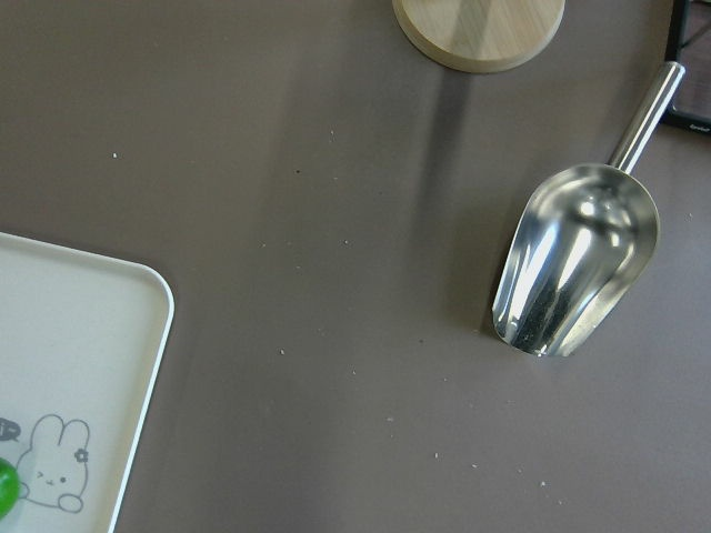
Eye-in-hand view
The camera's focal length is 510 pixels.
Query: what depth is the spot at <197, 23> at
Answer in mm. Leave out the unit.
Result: 440
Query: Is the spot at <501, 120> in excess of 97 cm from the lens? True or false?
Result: False.
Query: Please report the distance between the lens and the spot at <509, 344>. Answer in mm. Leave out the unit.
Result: 395
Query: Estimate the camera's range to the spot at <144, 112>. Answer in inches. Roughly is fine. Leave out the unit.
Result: 17
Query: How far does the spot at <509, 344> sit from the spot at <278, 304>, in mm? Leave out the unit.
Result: 181
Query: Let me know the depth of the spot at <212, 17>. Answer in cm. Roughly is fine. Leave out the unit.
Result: 44
